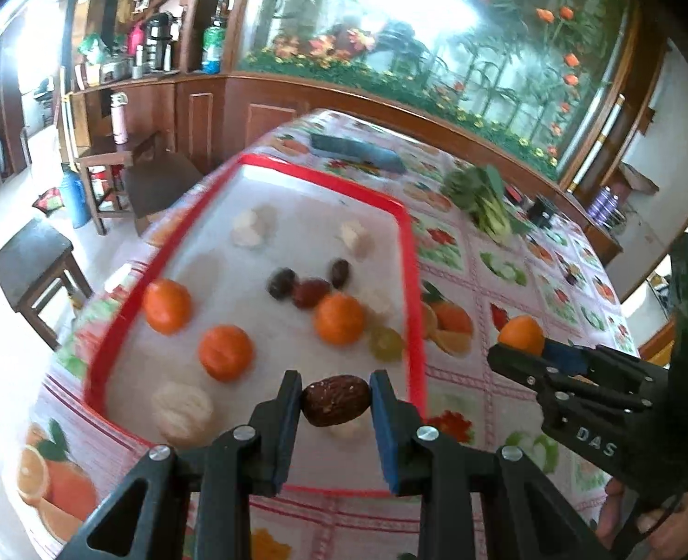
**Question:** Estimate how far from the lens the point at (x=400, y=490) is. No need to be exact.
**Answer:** Its depth is about 6 cm.

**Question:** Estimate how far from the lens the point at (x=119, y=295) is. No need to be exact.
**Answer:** Its depth is about 17 cm.

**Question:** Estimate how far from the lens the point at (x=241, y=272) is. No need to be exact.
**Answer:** Its depth is about 22 cm.

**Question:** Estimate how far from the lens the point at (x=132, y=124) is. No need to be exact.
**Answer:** Its depth is about 99 cm.

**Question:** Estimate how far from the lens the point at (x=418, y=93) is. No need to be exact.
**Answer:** Its depth is about 107 cm.

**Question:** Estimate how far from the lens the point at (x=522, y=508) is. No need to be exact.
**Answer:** Its depth is about 4 cm.

